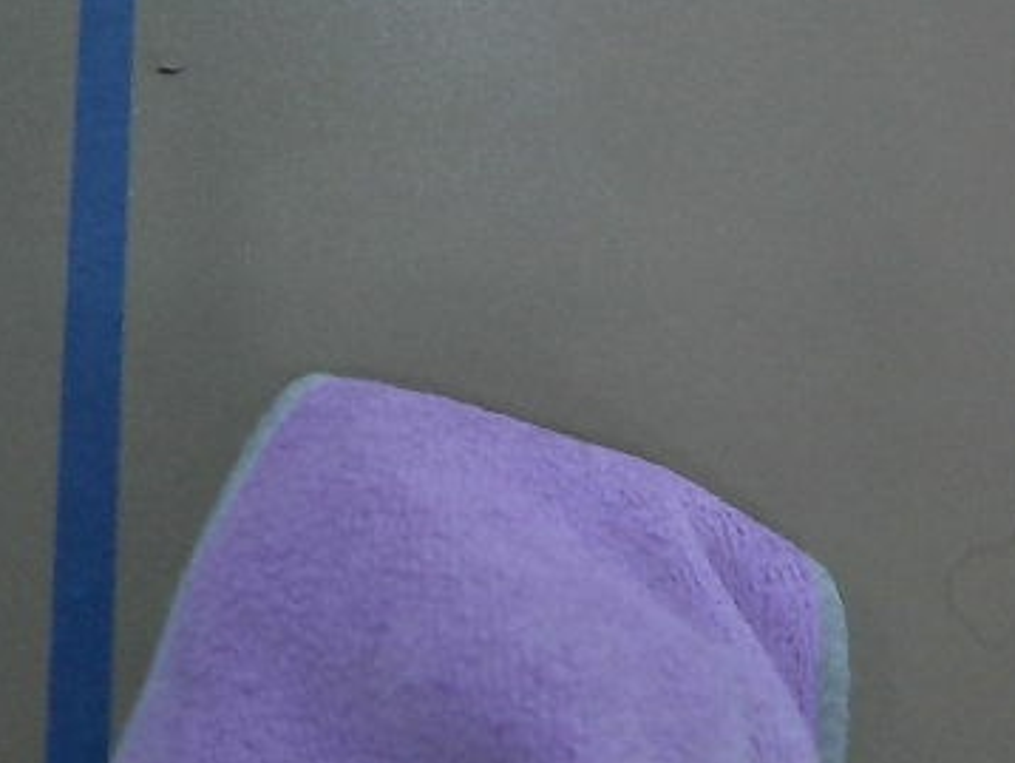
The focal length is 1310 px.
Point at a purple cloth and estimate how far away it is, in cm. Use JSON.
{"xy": [463, 631], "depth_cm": 19.2}
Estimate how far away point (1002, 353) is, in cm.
26.0
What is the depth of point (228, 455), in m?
0.23
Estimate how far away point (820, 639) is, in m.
0.22
